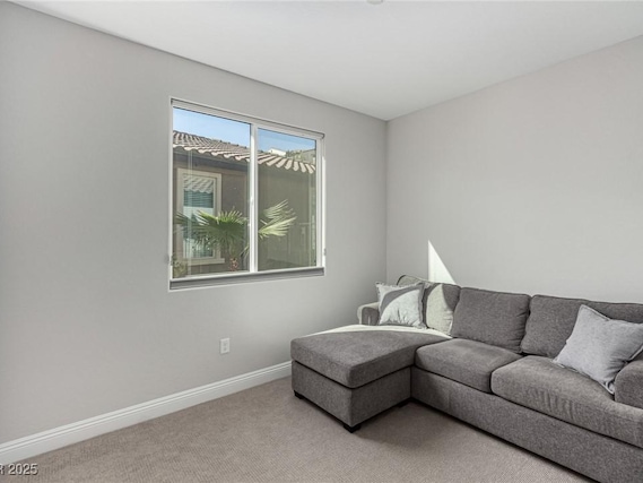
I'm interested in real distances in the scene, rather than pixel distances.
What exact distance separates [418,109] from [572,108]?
1478mm

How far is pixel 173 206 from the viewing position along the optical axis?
278cm

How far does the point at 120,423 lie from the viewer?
8.13 feet

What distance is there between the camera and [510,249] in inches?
121

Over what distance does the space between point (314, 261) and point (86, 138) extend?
213 cm

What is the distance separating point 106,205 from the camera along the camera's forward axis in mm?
2447

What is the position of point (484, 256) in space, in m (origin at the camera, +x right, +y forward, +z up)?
(1.51, 3.26, -0.14)

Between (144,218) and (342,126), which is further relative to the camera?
(342,126)

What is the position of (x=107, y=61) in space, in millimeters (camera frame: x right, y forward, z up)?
(-1421, 2453, 1199)

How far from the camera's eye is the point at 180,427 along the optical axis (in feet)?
8.17

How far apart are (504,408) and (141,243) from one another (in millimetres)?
2635

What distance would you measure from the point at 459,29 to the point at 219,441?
307cm

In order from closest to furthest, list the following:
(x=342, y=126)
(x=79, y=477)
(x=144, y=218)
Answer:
(x=79, y=477)
(x=144, y=218)
(x=342, y=126)

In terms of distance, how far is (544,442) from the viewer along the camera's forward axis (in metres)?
1.99

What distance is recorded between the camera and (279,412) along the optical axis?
2.66 meters

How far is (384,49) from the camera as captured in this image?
8.44 ft

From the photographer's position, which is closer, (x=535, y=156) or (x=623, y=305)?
(x=623, y=305)

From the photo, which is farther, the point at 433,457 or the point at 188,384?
the point at 188,384

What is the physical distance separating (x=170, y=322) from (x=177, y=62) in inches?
76.7

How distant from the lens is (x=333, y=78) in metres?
3.07

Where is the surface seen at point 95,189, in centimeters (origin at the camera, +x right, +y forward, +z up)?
(-147, 241, 34)

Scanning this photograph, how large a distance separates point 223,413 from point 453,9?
310 centimetres

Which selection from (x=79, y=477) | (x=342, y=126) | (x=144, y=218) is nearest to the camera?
(x=79, y=477)
